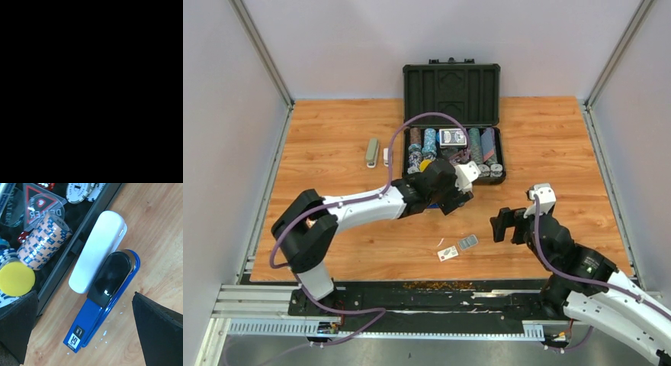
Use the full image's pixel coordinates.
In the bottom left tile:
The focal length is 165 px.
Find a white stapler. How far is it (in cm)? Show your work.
Location: (98, 251)
Edges: (78, 292), (117, 213)
Size in pixels = sqrt((117 - 78)^2 + (292 - 213)^2) = 88 px
True size: about 10.2 cm
Distance = focal length * true size / size in pixels = 165 * 10.2 / 88 = 19.1 cm
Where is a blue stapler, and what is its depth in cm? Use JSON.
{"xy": [105, 286], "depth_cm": 17.3}
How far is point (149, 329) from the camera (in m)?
0.111
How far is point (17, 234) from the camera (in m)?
0.247
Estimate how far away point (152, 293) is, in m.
0.211
